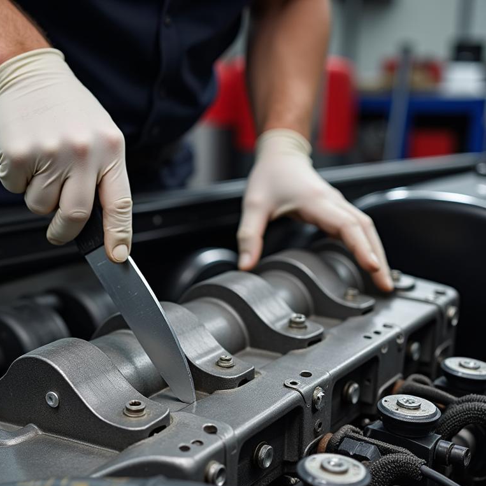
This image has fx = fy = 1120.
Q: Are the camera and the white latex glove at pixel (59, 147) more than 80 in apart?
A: No
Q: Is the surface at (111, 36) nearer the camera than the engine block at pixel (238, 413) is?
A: No
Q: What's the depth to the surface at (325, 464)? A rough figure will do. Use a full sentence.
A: The range from the camera to the surface at (325, 464) is 73 cm.
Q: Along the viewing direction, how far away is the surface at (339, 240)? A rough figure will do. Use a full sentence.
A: From the viewpoint of this photo, the surface at (339, 240) is 113 cm away.
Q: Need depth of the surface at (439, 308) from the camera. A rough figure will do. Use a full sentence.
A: The distance from the camera to the surface at (439, 308) is 102 cm.
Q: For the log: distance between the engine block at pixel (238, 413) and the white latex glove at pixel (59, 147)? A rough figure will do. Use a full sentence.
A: The vector from the engine block at pixel (238, 413) to the white latex glove at pixel (59, 147) has a length of 26 cm.
